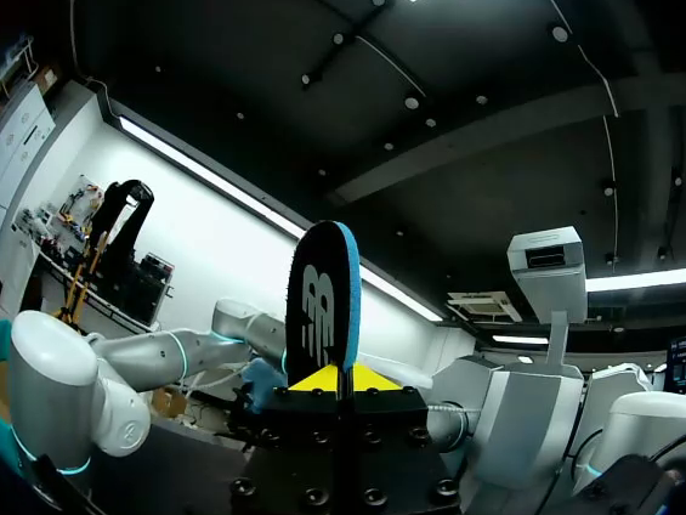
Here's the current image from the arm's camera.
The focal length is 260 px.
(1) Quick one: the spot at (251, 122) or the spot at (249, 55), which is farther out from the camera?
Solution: The spot at (251, 122)
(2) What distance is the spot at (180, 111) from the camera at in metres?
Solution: 2.3 meters
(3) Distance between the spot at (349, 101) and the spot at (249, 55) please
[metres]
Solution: 1.2 meters
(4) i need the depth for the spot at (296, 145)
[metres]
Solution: 3.0 meters
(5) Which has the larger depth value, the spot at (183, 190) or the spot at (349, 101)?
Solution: The spot at (183, 190)
